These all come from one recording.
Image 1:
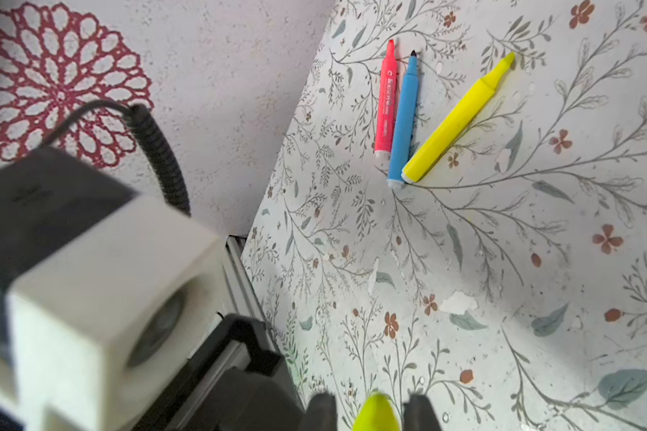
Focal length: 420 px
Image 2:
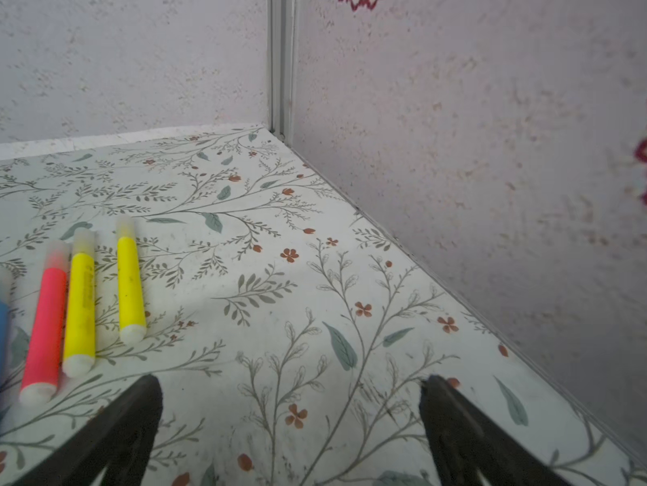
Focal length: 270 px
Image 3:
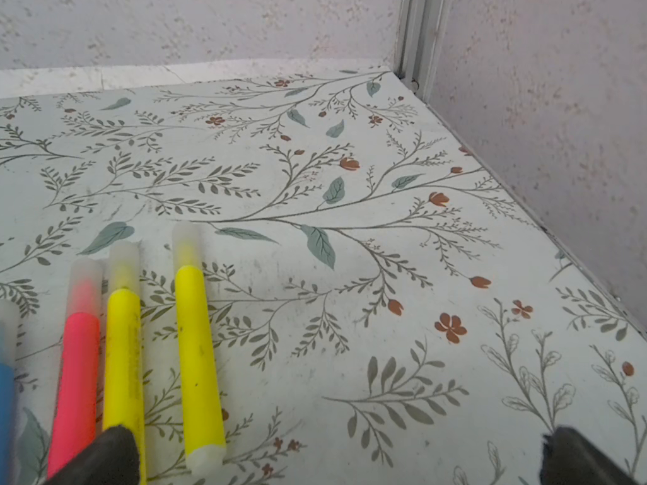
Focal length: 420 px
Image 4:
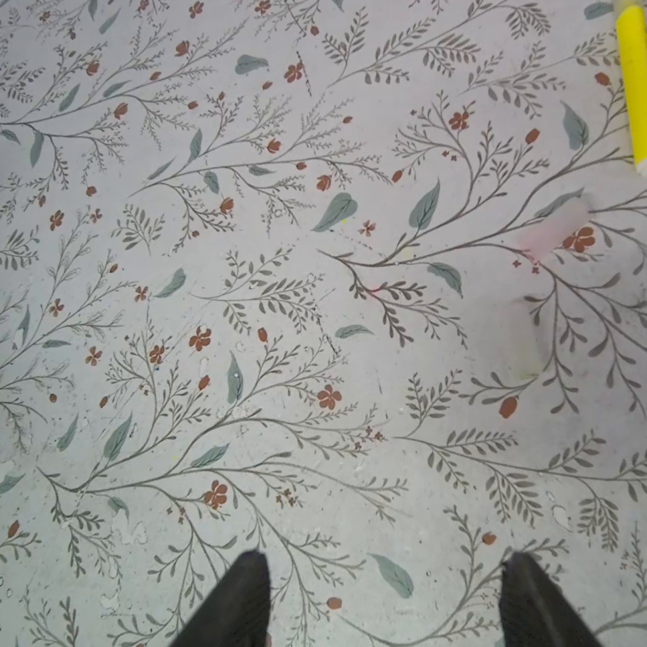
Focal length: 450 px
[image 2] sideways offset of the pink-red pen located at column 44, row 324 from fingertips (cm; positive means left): +15.9
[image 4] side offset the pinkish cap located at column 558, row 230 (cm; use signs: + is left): -9.5
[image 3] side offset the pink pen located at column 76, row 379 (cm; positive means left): +11.2
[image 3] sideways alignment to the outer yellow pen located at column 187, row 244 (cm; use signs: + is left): +8.8
